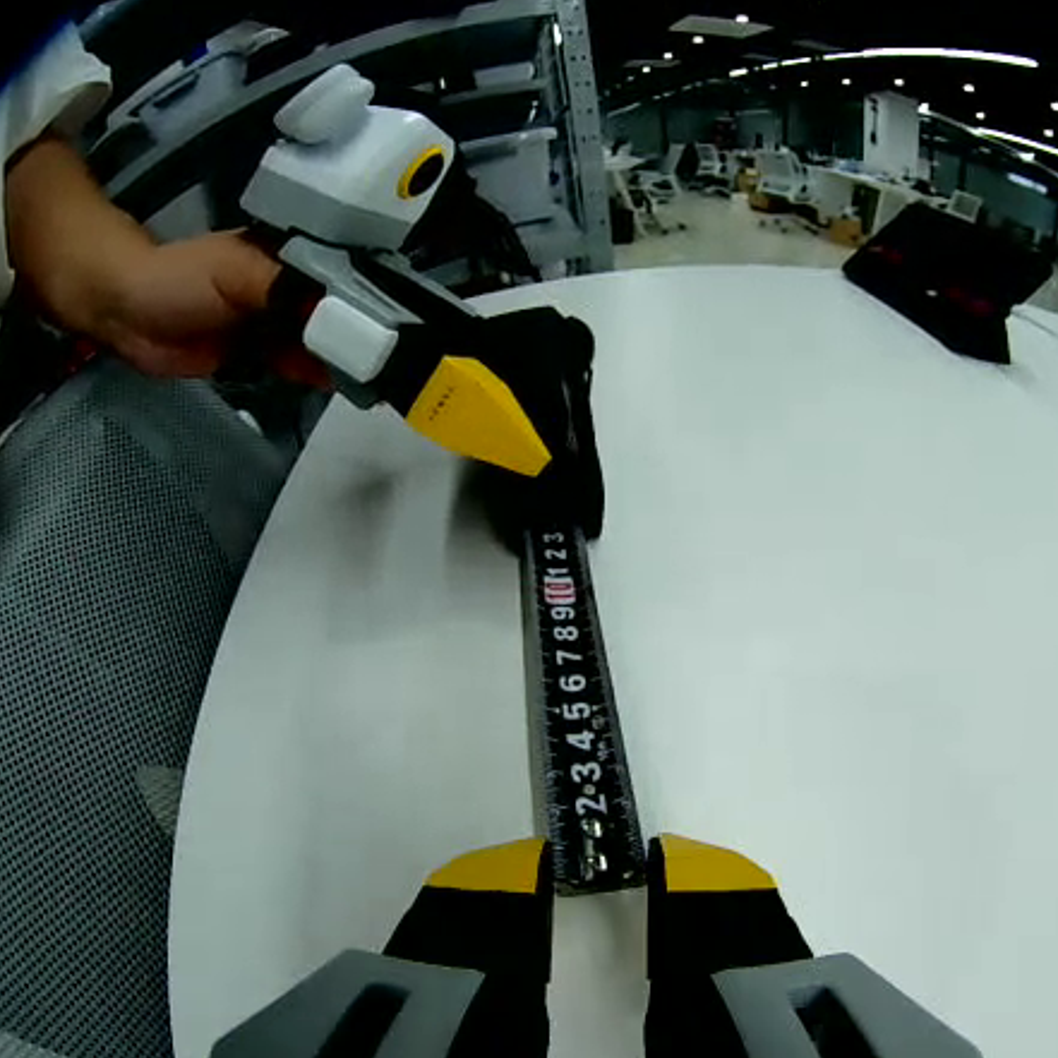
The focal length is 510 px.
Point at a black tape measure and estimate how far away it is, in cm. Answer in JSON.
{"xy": [576, 730], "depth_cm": 13.2}
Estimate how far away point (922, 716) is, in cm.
14.9
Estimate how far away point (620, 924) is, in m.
0.12
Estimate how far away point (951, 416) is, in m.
0.27
